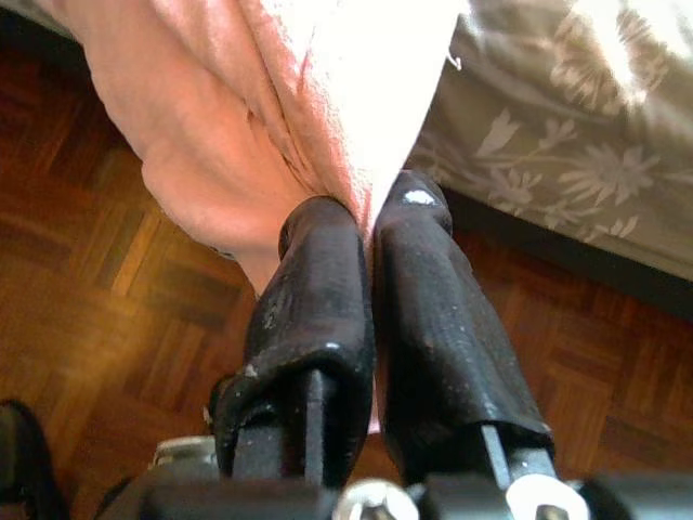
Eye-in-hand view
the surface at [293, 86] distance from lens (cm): 8
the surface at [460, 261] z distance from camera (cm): 7
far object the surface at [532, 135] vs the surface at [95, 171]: surface at [95, 171]
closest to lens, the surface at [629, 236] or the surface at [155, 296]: surface at [629, 236]
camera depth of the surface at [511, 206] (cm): 50
